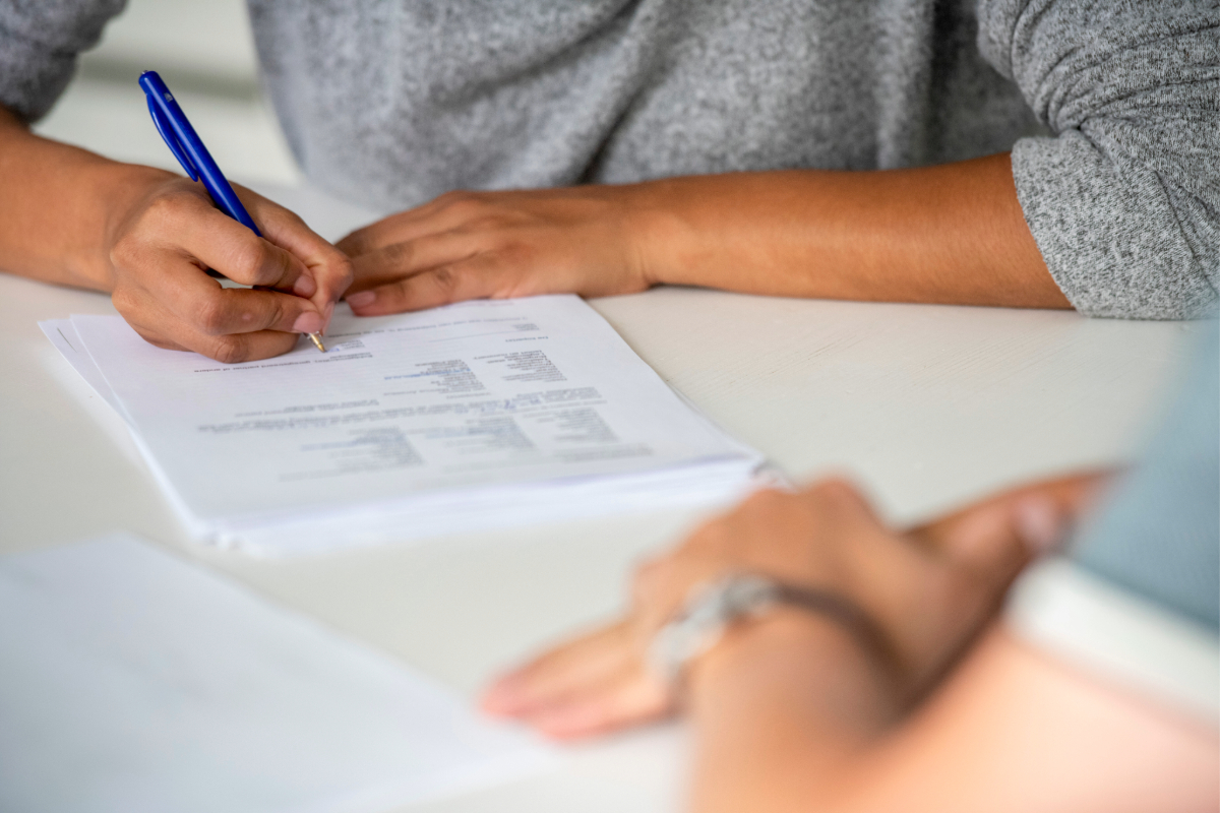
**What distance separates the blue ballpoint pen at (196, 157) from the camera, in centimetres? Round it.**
72

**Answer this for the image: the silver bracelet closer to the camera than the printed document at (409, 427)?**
Yes.

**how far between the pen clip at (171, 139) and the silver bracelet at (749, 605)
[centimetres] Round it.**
39

